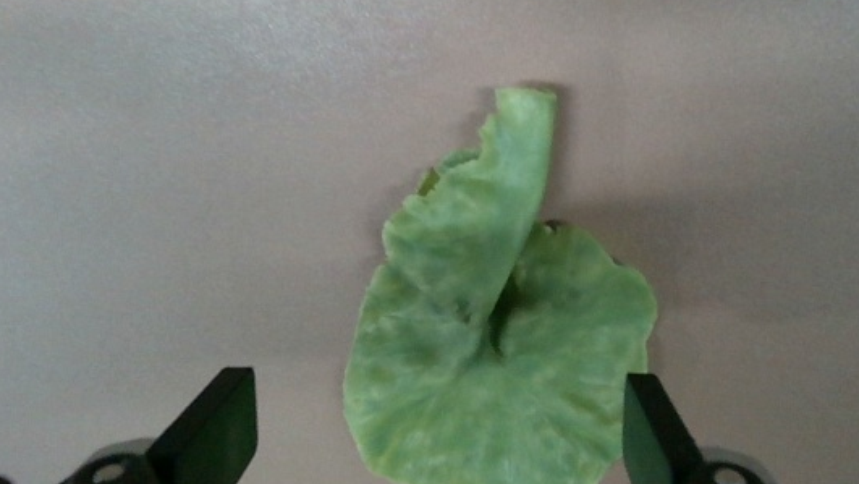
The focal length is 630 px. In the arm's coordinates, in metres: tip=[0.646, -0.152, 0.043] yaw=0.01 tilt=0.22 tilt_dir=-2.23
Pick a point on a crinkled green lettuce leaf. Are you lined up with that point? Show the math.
Crinkled green lettuce leaf: pixel (502, 329)
Going straight down, the gripper lands at: (465, 326)
Offset right in the picture ≈ 0.011 m
Offset up in the picture ≈ -0.003 m
Picture right, in the arm's axes = (cos(yaw), sin(yaw)) = (cos(0.01), sin(0.01)) = (1.000, 0.010)
Picture up, in the arm's axes = (-sin(yaw), cos(yaw)) = (-0.010, 1.000)
Move = offset right · picture right + offset up · picture up = 0.011 · (1.000, 0.010) + (-0.003) · (-0.010, 1.000) = (0.011, -0.003) m
Goal = tip + move = (0.646, -0.152) + (0.011, -0.003) = (0.657, -0.155) m
Distance to move = √(0.011² + (-0.003)²) = 0.011 m
Lined up (within 0.02 m)? 0.011 < 0.02, so yes
